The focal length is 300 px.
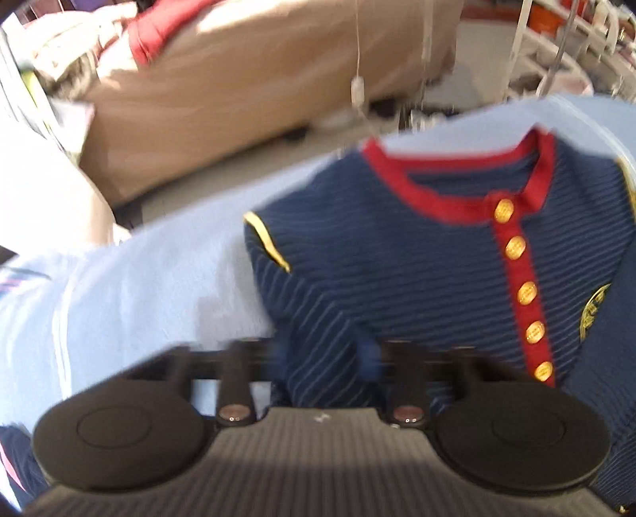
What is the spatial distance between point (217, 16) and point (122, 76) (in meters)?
0.283

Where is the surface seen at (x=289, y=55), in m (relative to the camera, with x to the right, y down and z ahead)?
(-0.089, -0.512, 0.624)

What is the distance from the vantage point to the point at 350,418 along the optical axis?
0.202 ft

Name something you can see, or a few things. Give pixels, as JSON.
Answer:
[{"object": "smooth red collar band", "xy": [437, 201]}]

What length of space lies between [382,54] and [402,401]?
90.2 cm

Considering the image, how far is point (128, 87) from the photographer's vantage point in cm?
54.1

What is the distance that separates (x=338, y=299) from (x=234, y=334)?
75 mm

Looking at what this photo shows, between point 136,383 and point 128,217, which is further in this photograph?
point 128,217

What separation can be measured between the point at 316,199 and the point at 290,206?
0.018 m

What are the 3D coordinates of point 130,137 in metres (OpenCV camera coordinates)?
(-0.559, -0.345, 0.670)

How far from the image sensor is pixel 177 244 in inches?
8.52

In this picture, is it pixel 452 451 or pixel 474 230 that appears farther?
pixel 474 230

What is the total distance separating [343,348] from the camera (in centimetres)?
14.2

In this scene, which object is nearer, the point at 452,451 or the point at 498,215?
the point at 452,451

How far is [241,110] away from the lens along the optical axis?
0.738 m

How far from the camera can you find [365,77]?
2.518ft

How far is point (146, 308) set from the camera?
0.628ft

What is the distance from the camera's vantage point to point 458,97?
1.075 metres
